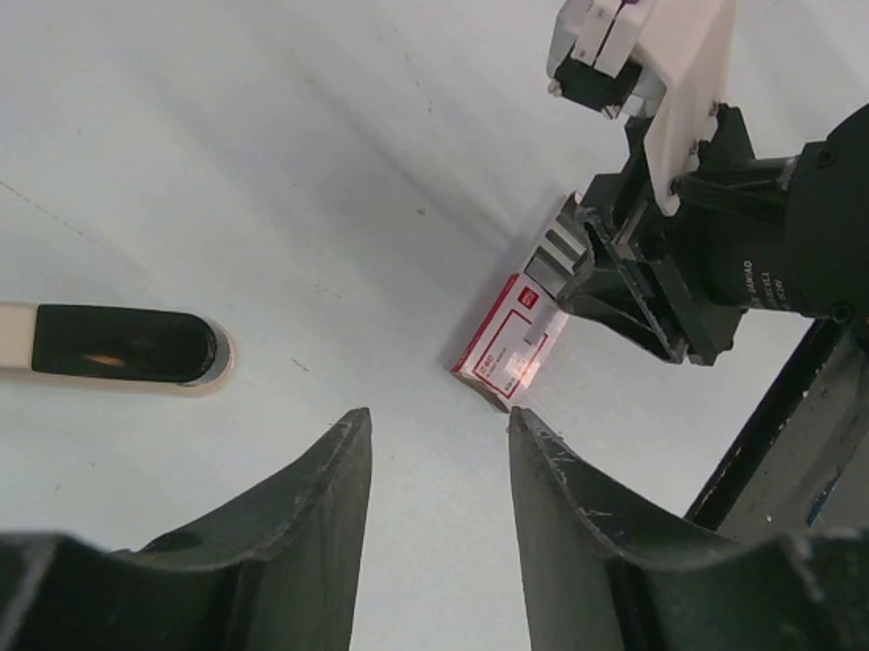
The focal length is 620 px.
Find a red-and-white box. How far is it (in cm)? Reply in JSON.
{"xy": [514, 340], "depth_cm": 32.8}
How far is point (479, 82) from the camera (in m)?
0.343
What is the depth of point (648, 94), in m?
0.190
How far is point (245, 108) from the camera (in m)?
0.297
